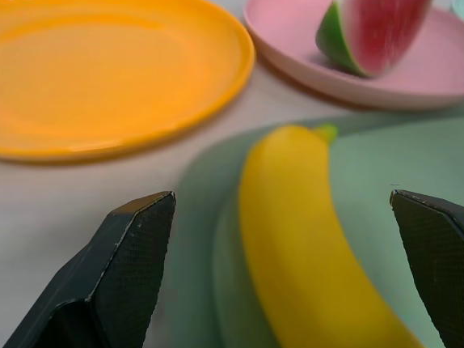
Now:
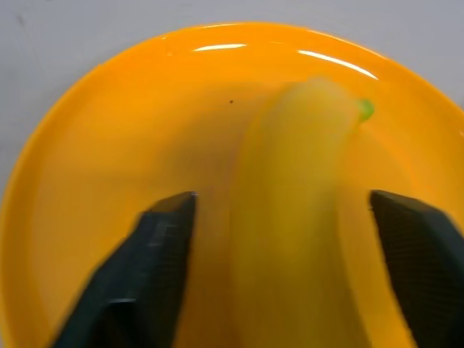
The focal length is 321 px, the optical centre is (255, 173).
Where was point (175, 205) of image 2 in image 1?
on the gripper
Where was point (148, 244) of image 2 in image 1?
on the gripper
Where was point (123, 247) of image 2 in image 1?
on the gripper
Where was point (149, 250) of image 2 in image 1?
on the gripper
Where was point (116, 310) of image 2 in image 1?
on the gripper
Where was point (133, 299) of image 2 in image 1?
on the gripper
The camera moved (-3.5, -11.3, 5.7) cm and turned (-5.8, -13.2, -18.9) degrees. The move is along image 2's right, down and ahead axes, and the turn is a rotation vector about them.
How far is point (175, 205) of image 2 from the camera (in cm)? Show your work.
Same point in image 1: it moves with the camera, so can't triangulate
Estimated depth ~ 8.6 cm
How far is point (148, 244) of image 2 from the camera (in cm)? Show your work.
Same point in image 1: it moves with the camera, so can't triangulate
Estimated depth ~ 6.8 cm
